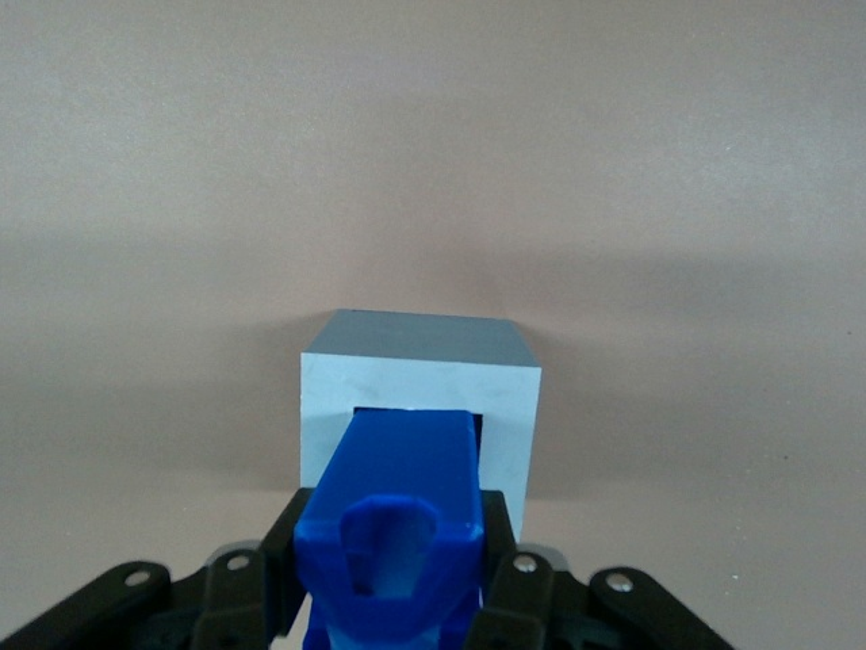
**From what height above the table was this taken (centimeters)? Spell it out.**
Twenty-seven centimetres

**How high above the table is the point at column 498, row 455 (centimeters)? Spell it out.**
Eight centimetres

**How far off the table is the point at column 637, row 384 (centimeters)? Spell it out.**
Zero centimetres

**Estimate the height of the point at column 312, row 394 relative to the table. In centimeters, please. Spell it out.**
Eight centimetres

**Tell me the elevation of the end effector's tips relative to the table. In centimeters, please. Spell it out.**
Thirteen centimetres

